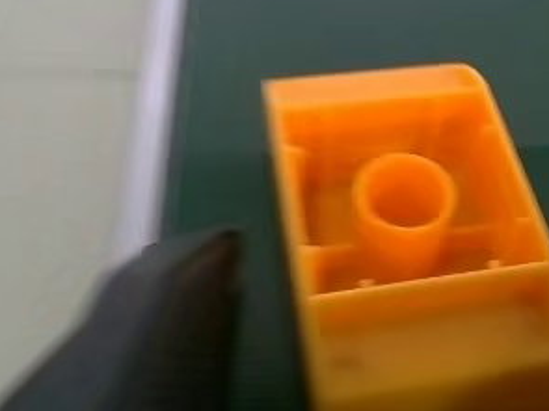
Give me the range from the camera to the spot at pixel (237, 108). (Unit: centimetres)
12 centimetres
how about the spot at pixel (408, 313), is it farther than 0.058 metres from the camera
yes
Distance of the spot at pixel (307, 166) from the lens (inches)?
4 inches
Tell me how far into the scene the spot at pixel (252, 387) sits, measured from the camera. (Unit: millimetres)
97 millimetres
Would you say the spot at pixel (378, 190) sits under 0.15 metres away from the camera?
yes
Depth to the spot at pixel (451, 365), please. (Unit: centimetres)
9 centimetres
